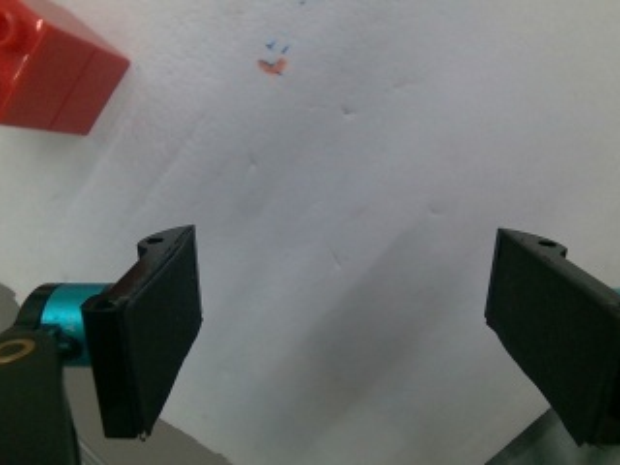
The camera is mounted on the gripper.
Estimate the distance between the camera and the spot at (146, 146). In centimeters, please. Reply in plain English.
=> About 14.4 cm.
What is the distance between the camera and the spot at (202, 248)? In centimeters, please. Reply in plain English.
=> Somewhere near 14.6 cm.
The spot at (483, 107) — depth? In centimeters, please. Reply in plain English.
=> 12.7 cm.
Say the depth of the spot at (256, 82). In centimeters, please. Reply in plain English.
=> Approximately 13.5 cm.
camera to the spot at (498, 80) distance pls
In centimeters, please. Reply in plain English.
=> The camera is 12.5 cm from the spot at (498, 80).
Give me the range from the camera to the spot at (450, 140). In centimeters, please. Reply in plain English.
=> Estimated at 12.9 cm.
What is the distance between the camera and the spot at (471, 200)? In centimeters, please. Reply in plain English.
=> That's 13.0 cm.
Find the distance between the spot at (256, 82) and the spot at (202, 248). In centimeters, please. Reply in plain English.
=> I get 5.9 cm.
